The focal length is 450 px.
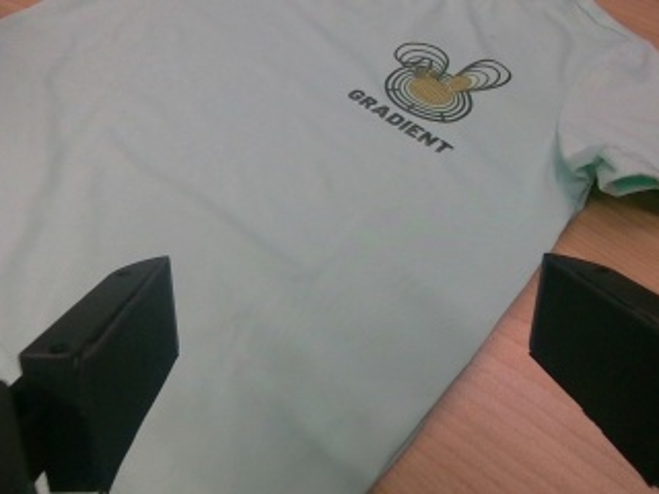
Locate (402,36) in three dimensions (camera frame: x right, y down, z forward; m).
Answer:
(0.046, -0.134, 0.286)

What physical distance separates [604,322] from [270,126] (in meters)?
0.194

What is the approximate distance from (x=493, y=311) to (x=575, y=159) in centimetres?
8.8

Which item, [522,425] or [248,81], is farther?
[248,81]

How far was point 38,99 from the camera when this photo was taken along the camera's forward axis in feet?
0.793

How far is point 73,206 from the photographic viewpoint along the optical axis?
20.6 cm

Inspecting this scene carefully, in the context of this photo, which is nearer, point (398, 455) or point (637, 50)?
point (398, 455)

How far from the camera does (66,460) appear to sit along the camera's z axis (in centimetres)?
6.2

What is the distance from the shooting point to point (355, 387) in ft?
0.558

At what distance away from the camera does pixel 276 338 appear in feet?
0.585

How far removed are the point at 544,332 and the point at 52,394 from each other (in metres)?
0.090

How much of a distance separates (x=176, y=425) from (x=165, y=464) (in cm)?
1.3

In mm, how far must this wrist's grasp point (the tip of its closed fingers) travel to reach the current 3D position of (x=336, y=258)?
86

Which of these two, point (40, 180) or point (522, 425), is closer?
point (522, 425)

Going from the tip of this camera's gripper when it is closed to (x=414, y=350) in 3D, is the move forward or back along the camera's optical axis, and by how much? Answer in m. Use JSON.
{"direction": "forward", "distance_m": 0.066}

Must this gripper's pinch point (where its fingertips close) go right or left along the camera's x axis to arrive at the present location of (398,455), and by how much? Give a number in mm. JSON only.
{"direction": "right", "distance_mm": 21}

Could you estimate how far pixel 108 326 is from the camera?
6.8 centimetres

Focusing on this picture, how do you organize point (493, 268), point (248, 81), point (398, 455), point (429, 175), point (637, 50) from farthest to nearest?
point (637, 50)
point (248, 81)
point (429, 175)
point (493, 268)
point (398, 455)

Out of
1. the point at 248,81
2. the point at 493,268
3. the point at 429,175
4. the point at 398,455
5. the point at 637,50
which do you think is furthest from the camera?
the point at 637,50

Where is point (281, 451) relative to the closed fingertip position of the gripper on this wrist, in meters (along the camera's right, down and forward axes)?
(-0.021, 0.064, 0.045)

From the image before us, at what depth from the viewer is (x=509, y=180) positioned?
0.745 feet

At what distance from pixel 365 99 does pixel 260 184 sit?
0.272 ft

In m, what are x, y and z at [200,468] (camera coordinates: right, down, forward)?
(-0.045, 0.077, 0.153)

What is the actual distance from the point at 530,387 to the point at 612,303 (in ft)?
0.367

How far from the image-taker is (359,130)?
24.0 centimetres

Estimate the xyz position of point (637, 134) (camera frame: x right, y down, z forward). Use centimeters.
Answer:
(16.8, -6.1, 25.0)

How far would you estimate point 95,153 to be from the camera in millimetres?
223
